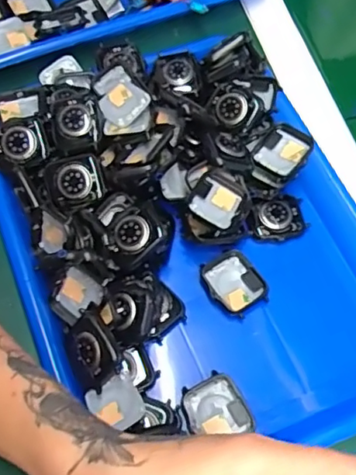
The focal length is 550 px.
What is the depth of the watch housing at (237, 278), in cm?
39.4
